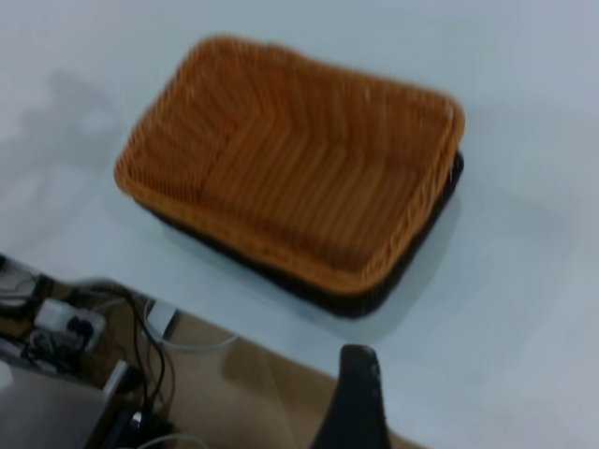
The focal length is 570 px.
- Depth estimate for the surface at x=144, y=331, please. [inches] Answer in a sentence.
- The camera sees the surface at x=144, y=331 at a depth of 60.1 inches.
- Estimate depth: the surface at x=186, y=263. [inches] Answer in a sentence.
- Seen from the camera, the surface at x=186, y=263 lies at a depth of 25.9 inches.
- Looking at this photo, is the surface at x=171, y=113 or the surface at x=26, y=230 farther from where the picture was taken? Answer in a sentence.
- Seen from the camera, of the surface at x=171, y=113 and the surface at x=26, y=230 the further one is the surface at x=26, y=230.
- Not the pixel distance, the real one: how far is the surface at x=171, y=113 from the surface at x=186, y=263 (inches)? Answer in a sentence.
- The surface at x=171, y=113 and the surface at x=186, y=263 sit about 6.7 inches from each other.
